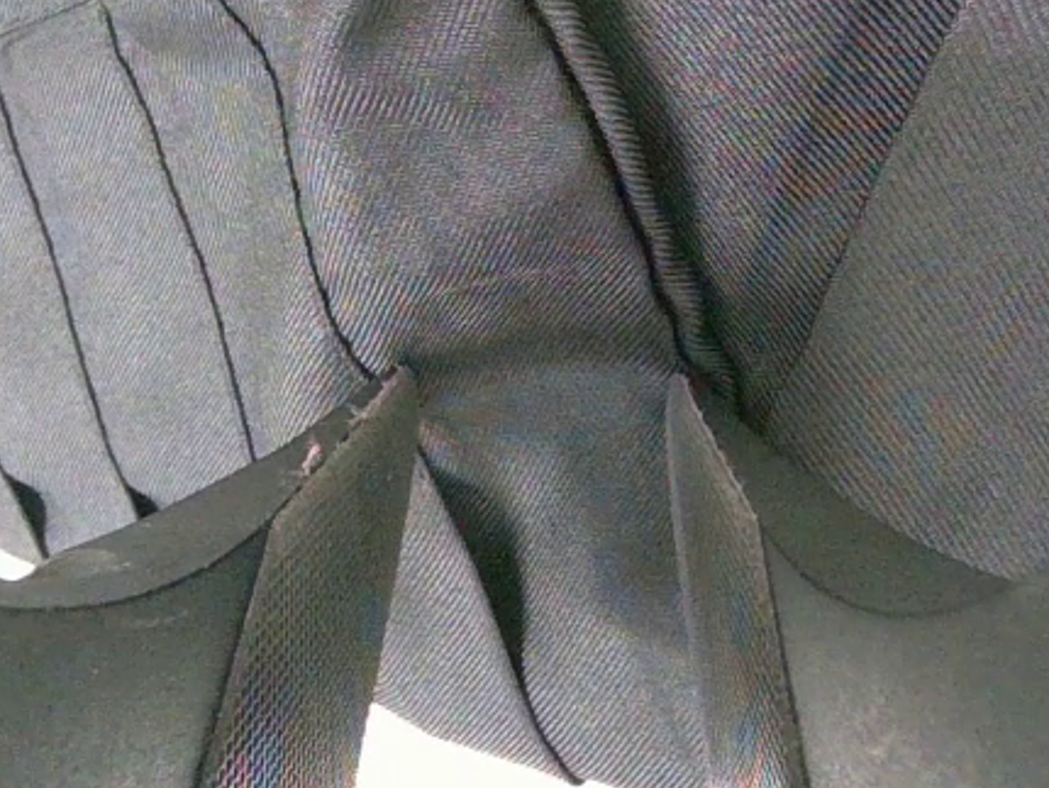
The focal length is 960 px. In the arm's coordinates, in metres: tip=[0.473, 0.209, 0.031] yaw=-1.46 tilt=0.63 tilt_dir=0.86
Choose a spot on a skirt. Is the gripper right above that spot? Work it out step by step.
Skirt: pixel (511, 57)
Spot straight below the gripper: (548, 383)
Offset right in the image ≈ -0.007 m
Offset up in the image ≈ 0.050 m
Image right, in the arm's axes = (cos(yaw), sin(yaw)) = (cos(-1.46), sin(-1.46)) = (0.111, -0.994)
Image up, in the arm's axes = (-sin(yaw), cos(yaw)) = (0.994, 0.111)
Move = offset right × image right + offset up × image up = -0.007 × (0.111, -0.994) + 0.050 × (0.994, 0.111) = (0.049, 0.013) m
Goal = tip + move = (0.473, 0.209) + (0.049, 0.013) = (0.522, 0.222) m
Length of the move = √(0.049² + 0.013²) = 0.051 m
Lined up (within 0.02 m)? 0.051 ≥ 0.02, so no
